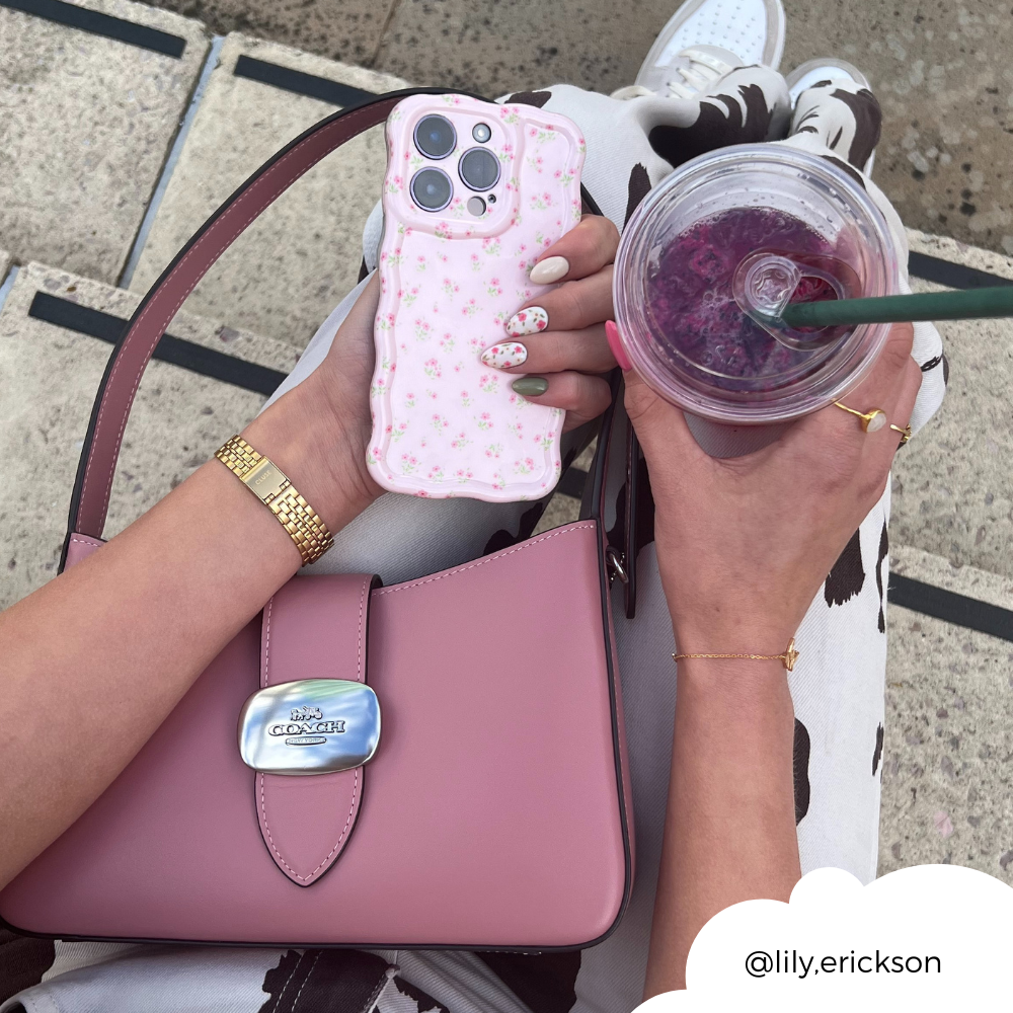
(1) For my lab report, what is the width of the smartphone @ column 464, row 293? Measure in centimetres. Number only.
Solution: 6.4
(2) I'm curious how wide the clear plastic cup @ column 706, row 261 is. Measure in centimetres. Number only.
Solution: 10.1
(3) Before I go further, how long is the smartphone @ column 464, row 293? Measure in centimetres. Number only.
Solution: 15.6
(4) How long is it, the silver coach logo clasp @ column 310, row 726? Measure in centimetres. Number only.
Solution: 5.3
(5) Along the viewing direction, how far away is the silver coach logo clasp @ column 310, row 726? Measure in centimetres. Number only.
Solution: 42.4
